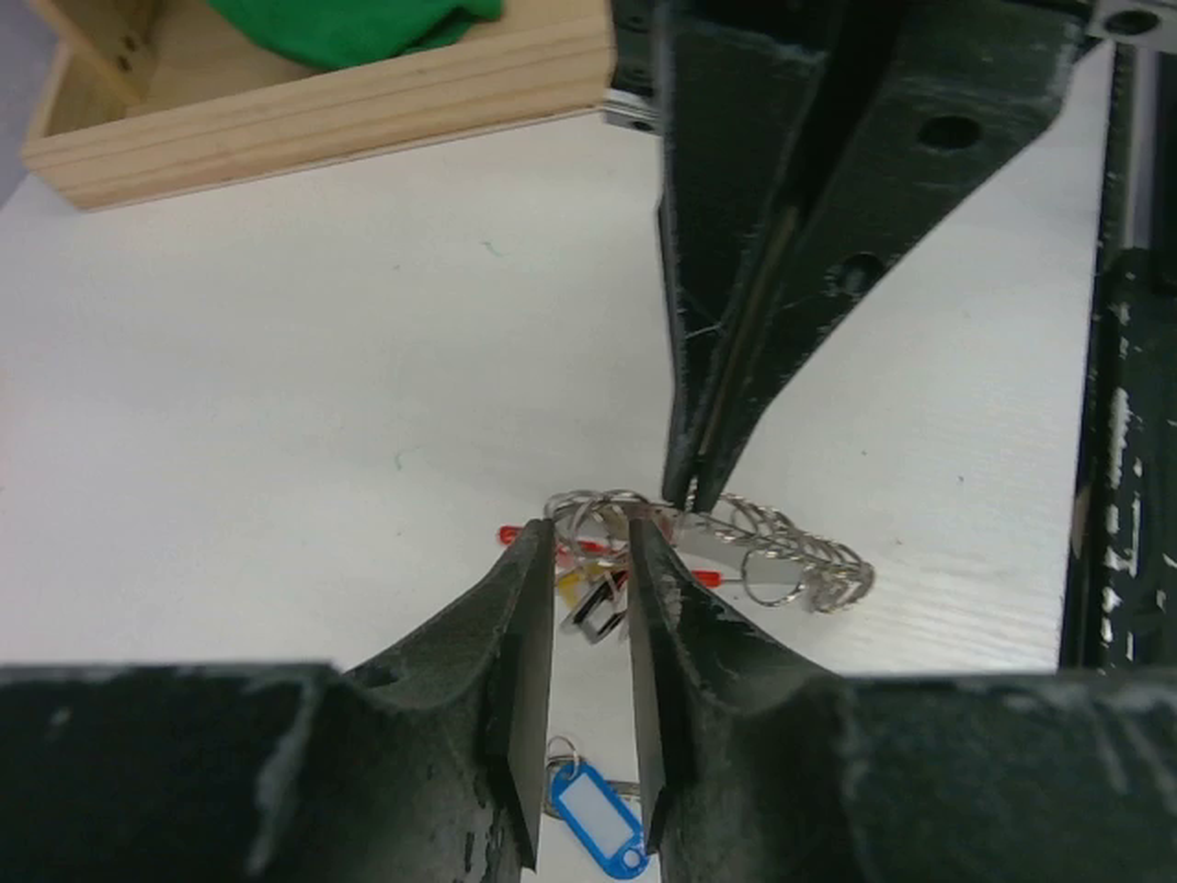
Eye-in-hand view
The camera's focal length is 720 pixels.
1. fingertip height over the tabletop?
17.3 centimetres
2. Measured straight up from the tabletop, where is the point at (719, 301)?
20.1 centimetres
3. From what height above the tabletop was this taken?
31.4 centimetres
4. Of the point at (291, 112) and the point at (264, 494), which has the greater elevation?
the point at (291, 112)
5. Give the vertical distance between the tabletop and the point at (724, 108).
24.3 centimetres
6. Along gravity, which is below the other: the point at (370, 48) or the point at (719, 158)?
the point at (370, 48)
